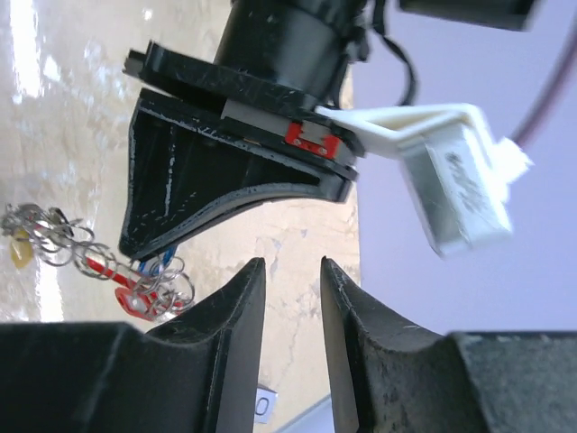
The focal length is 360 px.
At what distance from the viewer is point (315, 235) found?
27.12 inches

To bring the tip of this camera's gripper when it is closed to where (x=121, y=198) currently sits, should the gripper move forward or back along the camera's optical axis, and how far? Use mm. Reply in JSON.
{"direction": "forward", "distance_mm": 278}

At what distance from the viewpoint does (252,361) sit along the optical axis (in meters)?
0.104

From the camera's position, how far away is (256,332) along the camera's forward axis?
0.375ft

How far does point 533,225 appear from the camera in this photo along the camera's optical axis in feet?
1.887

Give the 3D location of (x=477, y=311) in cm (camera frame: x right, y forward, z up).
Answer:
(33.4, 64.6, -16.5)

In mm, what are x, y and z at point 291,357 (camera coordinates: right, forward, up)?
(-7, 648, -248)

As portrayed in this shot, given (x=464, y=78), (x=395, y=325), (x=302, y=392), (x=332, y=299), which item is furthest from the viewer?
(x=302, y=392)

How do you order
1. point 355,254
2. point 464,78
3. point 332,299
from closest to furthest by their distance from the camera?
point 332,299 < point 464,78 < point 355,254

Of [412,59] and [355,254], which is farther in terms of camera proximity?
[355,254]

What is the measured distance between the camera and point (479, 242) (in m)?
0.116

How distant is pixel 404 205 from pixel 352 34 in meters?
0.604

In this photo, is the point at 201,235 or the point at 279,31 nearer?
the point at 279,31

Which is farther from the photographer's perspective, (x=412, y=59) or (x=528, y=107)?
(x=412, y=59)

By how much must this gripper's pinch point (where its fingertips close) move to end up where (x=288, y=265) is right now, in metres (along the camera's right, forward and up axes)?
(-0.011, 0.488, -0.060)

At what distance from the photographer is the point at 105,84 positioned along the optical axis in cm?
41.2

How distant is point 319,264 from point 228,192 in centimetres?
55.2

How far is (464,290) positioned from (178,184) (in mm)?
629

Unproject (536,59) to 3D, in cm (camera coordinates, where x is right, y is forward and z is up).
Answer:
(37.9, 55.0, 25.6)

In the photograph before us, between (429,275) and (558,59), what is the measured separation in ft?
1.353

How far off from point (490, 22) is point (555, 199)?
537mm

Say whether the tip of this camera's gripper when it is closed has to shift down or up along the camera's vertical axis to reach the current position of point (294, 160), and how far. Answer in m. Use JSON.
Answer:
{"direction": "up", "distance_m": 0.042}

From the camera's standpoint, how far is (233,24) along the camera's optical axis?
14.8 centimetres

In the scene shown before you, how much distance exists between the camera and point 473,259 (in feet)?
2.110

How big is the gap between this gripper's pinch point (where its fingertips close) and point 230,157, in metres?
0.056

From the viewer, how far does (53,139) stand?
0.376 meters

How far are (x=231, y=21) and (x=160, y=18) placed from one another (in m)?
0.386
